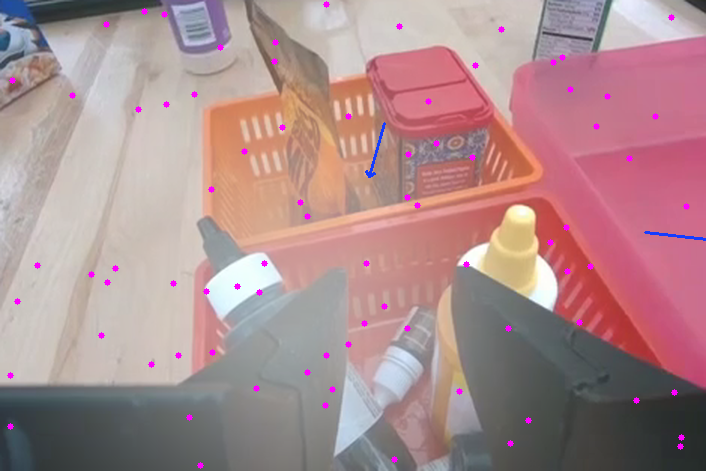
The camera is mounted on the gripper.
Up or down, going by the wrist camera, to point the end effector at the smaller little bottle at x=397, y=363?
down
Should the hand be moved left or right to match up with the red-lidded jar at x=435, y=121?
right
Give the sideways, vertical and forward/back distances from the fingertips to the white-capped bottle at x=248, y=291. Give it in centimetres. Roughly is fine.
left by 5 cm, down by 3 cm and forward by 5 cm
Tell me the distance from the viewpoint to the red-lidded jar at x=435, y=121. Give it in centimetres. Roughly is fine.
21 cm
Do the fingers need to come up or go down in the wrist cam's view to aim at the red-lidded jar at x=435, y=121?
up
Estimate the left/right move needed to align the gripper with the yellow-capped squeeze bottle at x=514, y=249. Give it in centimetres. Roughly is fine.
right by 3 cm
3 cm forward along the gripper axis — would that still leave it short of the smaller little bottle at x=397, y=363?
yes
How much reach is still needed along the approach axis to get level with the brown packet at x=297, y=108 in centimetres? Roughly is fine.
11 cm
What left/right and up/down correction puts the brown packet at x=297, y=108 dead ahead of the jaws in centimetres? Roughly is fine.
left by 3 cm and up by 2 cm
